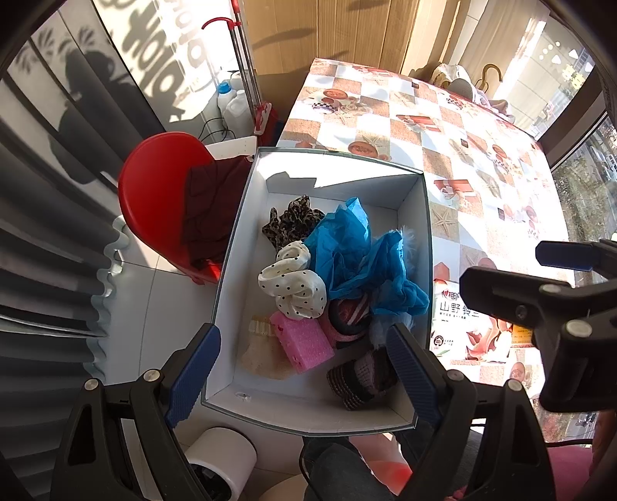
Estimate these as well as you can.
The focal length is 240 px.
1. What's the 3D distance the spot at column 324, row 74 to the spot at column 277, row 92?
About 23.0 in
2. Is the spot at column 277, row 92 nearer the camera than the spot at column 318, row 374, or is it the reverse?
The spot at column 318, row 374
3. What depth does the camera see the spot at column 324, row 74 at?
About 17.0 in
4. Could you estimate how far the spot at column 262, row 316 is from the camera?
About 10.6 in
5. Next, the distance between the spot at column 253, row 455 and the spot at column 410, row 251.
About 34.2 in
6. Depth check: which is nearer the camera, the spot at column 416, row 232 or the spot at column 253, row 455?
The spot at column 416, row 232
